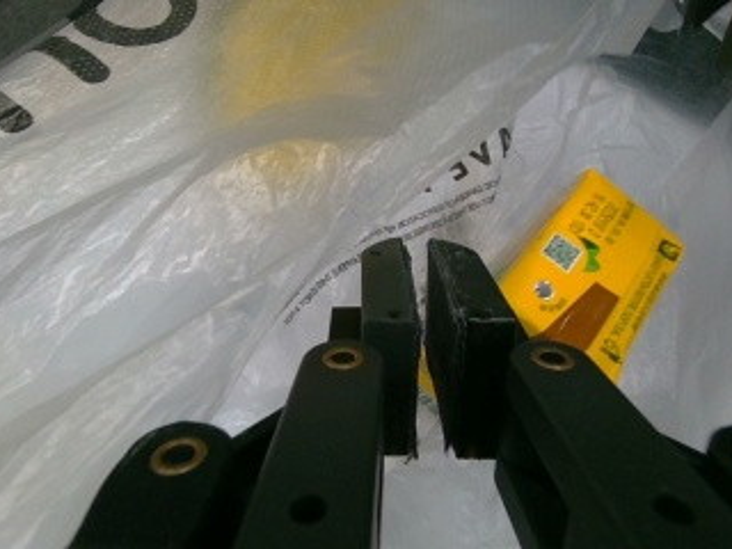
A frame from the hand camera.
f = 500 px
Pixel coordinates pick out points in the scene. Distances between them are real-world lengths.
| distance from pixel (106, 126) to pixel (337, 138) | 121 mm |
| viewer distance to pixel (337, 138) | 272 mm |
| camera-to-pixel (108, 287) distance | 223 mm |
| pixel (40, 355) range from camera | 206 mm |
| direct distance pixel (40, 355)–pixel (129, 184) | 91 mm |
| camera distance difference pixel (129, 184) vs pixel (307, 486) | 199 mm |
